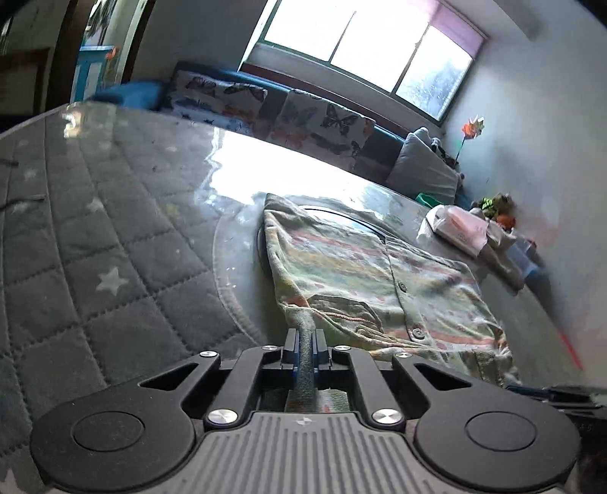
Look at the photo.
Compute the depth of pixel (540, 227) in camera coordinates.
142.8 centimeters
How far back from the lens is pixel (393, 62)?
215.2 centimeters
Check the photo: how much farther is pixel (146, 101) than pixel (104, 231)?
94.9 centimeters
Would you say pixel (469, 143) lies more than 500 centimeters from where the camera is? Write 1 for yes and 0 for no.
0
